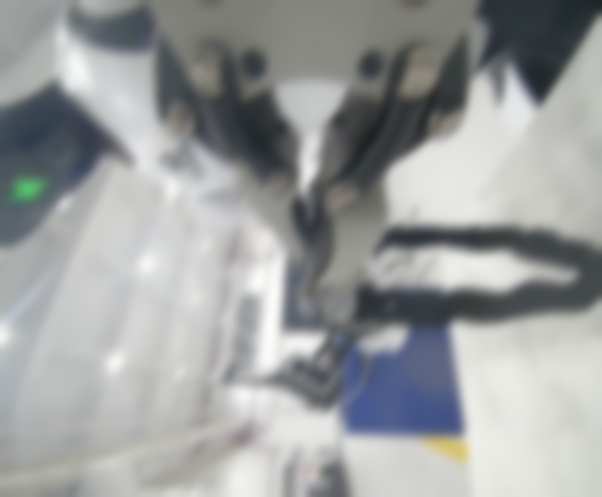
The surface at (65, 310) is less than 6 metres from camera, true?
yes
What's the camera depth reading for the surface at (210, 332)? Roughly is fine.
6.7 metres
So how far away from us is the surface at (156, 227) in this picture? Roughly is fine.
5.2 metres
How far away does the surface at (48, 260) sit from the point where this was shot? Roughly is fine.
3.7 metres
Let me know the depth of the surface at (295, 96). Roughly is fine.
0.4 metres
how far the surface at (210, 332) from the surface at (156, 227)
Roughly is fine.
2.9 metres
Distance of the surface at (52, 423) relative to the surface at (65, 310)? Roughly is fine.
1.5 metres
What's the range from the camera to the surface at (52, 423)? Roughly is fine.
3.5 metres
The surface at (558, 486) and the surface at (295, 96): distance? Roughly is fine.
0.6 metres
